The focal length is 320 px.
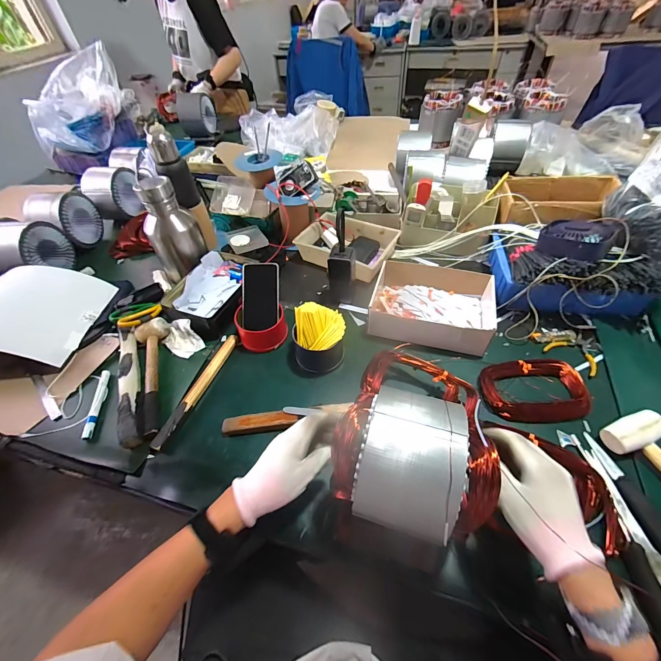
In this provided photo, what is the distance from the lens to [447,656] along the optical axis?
1.549ft

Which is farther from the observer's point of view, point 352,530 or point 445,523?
point 352,530

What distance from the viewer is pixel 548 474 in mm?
336

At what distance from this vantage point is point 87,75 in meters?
1.196

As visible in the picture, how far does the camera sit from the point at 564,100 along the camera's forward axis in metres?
1.150

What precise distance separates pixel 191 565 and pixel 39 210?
978mm

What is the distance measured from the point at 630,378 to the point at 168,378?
885mm

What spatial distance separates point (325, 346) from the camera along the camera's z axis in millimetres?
619

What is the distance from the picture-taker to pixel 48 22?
1.692 meters

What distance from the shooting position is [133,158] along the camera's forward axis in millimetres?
1076

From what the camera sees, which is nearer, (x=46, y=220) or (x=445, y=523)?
(x=445, y=523)

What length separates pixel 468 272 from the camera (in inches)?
28.78

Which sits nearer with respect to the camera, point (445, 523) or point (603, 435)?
point (445, 523)

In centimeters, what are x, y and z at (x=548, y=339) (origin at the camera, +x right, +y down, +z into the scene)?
(45.4, 1.8, 65.8)

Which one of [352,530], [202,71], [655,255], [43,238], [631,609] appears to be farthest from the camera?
[202,71]

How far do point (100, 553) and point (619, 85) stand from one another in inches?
129.72

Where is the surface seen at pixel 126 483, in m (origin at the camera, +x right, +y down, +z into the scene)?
(-0.330, 0.249, 0.514)

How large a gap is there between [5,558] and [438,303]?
1.806 metres

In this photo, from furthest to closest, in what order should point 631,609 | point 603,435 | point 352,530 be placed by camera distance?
point 603,435, point 352,530, point 631,609

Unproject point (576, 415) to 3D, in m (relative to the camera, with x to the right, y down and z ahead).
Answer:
(0.426, 0.148, 0.548)

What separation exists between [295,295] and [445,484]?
0.566 meters

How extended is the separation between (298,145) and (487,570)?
1.445m

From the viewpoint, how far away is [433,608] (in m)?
0.509
